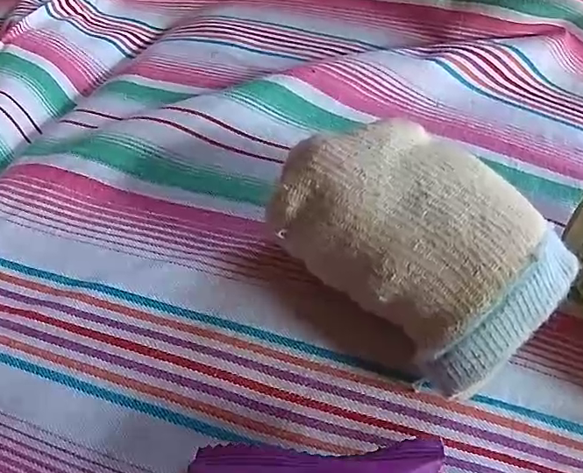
Q: What depth would a depth sensor at the camera report for the point at (488, 12)?
(a) 24.6 centimetres (b) 11.2 centimetres (c) 54.0 centimetres
A: (a)
Q: Give the depth of the point at (205, 378) relative to the camera.
(a) 7.8 centimetres (b) 4.5 centimetres (c) 13.5 centimetres
A: (c)
Q: Quick sanity check: the point at (510, 342) more than 7 centimetres out from the camera?
(a) No (b) Yes
A: (b)
Q: Is the point at (63, 248) located more distant from the camera compared to the point at (53, 53)?
(a) No (b) Yes
A: (a)
Q: Next: depth of the point at (182, 9) minus depth of the point at (422, 104).
(a) 7.9 centimetres (b) 12.8 centimetres (c) 3.0 centimetres (d) 4.9 centimetres
A: (a)
Q: What's the distance between the point at (63, 248) and the point at (53, 53)?
(a) 5.2 centimetres (b) 21.6 centimetres (c) 13.4 centimetres (d) 8.3 centimetres
A: (c)
